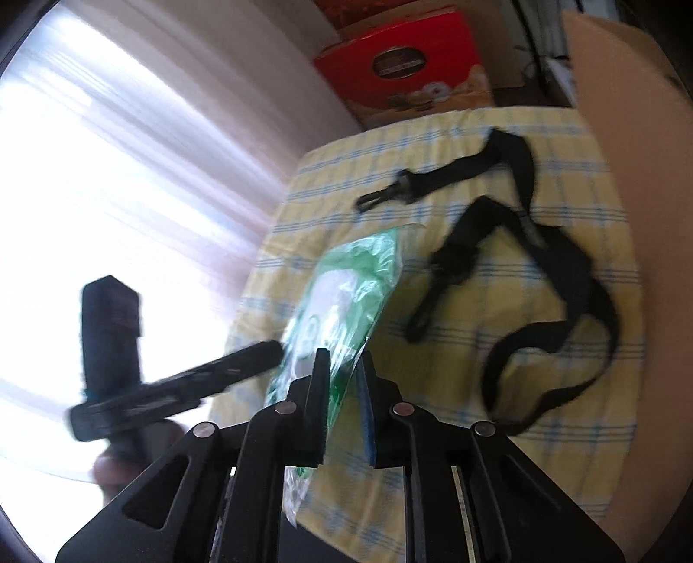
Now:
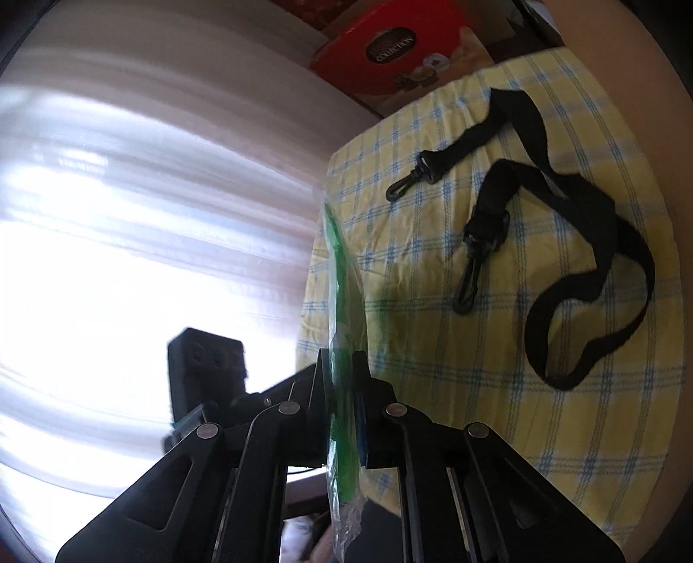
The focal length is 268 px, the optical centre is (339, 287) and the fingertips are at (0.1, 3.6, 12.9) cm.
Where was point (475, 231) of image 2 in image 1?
[443, 260]
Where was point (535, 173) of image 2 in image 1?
[514, 218]
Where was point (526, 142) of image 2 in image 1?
[514, 187]
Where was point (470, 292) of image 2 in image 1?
[424, 321]
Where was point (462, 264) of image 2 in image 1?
[420, 291]
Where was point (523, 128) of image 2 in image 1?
[514, 173]
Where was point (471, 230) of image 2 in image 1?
[440, 259]
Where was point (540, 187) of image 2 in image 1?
[519, 233]
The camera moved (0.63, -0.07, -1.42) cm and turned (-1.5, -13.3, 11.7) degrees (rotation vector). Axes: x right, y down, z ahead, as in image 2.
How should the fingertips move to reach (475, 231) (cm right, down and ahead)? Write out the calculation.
Match in image 1: (443, 260)
Lens distortion: too large to triangulate
Depth ≈ 16.0 cm
Right of the camera ≈ 9.1 cm
Down from the camera ≈ -3.8 cm
From the fingertips = (right, down, depth) − fingertips = (9.1, -3.8, 16.0) − (0.1, 3.6, 12.9) = (9.0, -7.4, 3.1) cm
If I closed now, would that point be between the fingertips? no
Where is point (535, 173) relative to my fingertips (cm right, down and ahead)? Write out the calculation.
Match in image 1: (514, 218)
Lens distortion: too large to triangulate
Depth ≈ 12.3 cm
Right of the camera ≈ 12.3 cm
Down from the camera ≈ -7.1 cm
From the fingertips = (right, down, depth) − fingertips = (12.3, -7.1, 12.3) − (0.1, 3.6, 12.9) = (12.2, -10.7, -0.6) cm
If I closed now, would that point be between the fingertips? no
